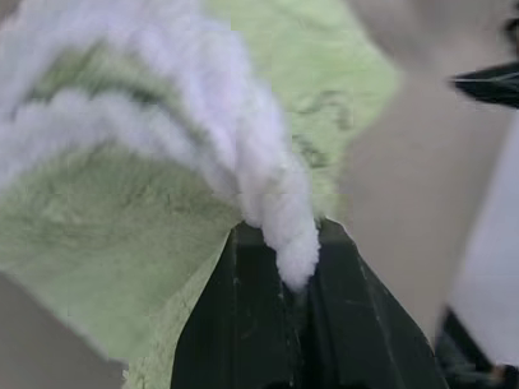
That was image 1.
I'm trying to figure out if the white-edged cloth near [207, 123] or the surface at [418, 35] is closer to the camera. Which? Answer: the white-edged cloth near [207, 123]
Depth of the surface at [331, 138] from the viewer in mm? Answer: 248 mm
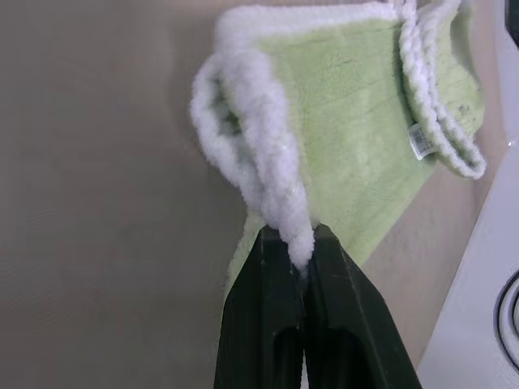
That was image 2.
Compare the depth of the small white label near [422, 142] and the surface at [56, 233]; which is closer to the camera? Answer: the surface at [56, 233]
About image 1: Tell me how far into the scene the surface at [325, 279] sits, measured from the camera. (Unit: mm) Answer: 71 mm
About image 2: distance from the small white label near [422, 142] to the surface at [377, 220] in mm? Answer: 63 mm
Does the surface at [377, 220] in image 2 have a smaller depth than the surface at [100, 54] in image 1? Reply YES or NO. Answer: NO
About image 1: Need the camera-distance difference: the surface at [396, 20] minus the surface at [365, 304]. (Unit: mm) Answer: 245 mm
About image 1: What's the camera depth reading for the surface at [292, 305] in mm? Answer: 73 mm
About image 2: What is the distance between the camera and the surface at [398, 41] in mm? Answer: 162 mm
